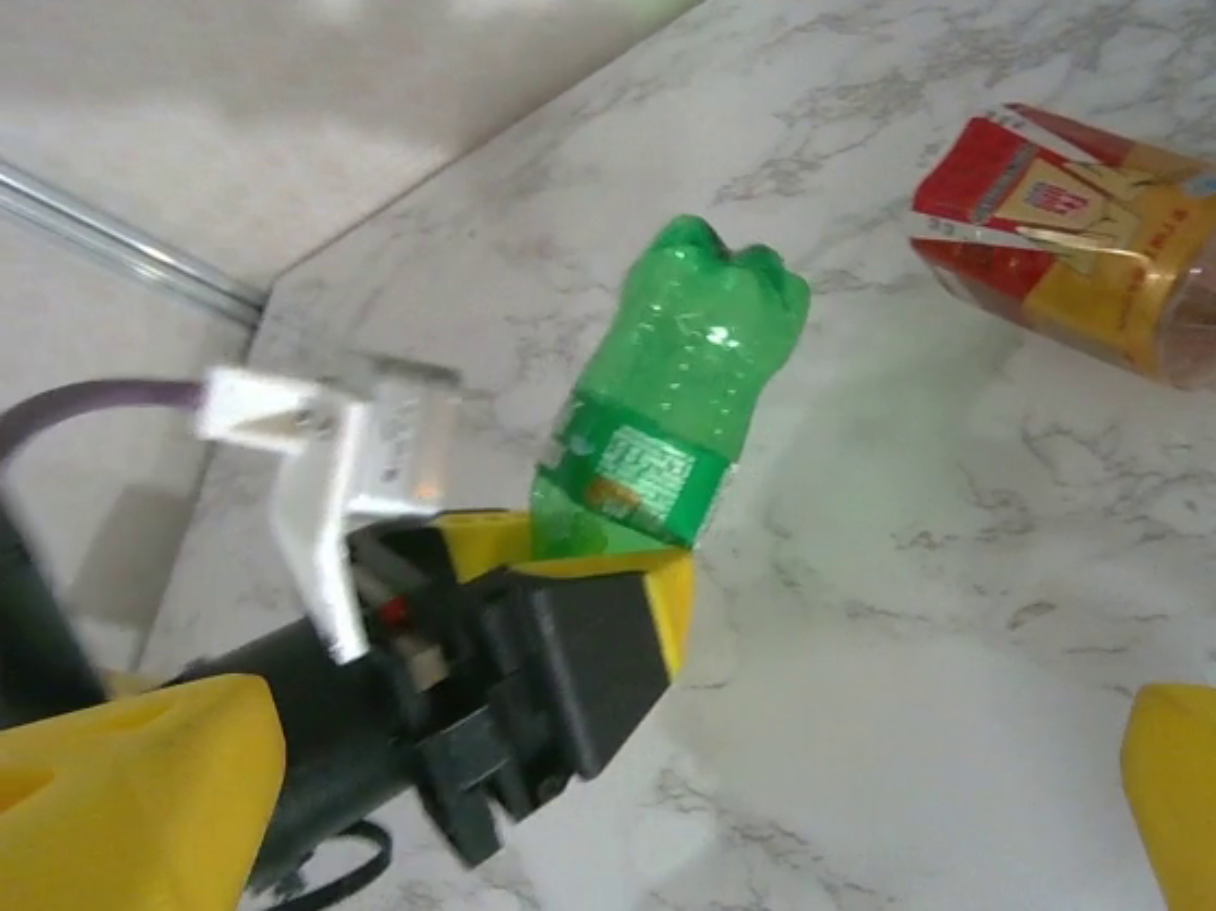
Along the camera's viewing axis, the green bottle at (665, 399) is 0.255 meters out.
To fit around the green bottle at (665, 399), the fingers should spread 0.056 meters.
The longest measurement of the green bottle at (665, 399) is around 0.102 meters.
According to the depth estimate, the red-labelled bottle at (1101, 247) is 0.225 meters from the camera.
